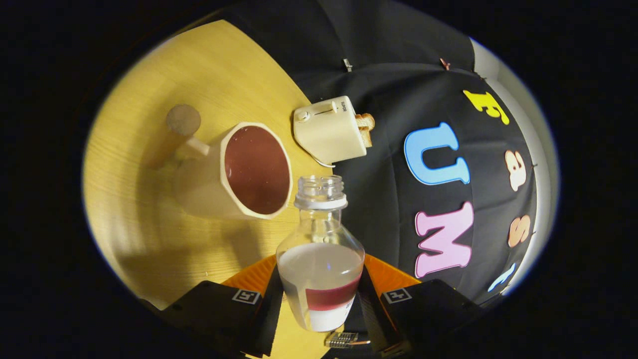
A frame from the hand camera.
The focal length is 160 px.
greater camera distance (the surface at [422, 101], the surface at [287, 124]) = The surface at [422, 101]
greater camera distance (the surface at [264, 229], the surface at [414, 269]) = The surface at [414, 269]
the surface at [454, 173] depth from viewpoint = 52.0 centimetres
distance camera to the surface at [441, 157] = 55.4 centimetres
